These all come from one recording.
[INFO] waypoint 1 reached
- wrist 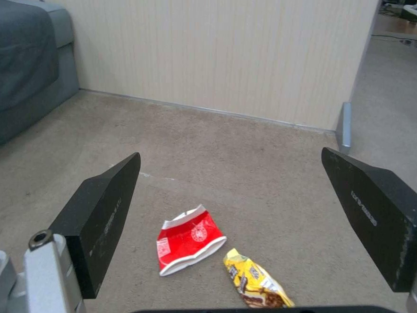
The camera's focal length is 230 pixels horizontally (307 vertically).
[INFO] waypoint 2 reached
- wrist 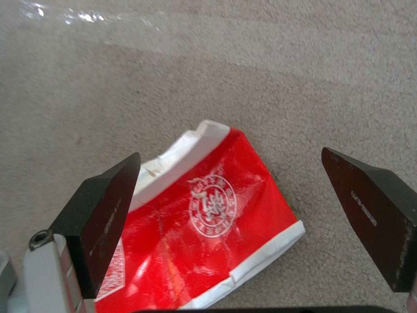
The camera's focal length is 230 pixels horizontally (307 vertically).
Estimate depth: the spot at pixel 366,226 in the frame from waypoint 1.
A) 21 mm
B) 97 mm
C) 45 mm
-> B)
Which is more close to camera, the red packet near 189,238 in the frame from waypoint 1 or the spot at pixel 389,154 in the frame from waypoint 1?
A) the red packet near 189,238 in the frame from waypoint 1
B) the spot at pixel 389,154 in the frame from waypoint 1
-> A)
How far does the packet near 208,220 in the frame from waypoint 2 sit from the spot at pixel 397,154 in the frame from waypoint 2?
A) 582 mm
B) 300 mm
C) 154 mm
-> C)
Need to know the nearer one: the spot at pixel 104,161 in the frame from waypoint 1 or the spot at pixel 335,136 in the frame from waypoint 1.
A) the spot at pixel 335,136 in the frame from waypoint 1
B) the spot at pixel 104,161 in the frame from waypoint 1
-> B)
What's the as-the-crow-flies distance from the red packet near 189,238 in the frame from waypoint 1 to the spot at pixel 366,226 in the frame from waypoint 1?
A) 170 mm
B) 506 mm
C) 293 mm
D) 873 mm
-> B)
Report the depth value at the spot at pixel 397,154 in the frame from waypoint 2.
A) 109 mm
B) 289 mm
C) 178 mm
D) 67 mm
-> C)
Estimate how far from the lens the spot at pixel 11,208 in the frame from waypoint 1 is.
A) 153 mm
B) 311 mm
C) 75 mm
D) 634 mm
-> D)
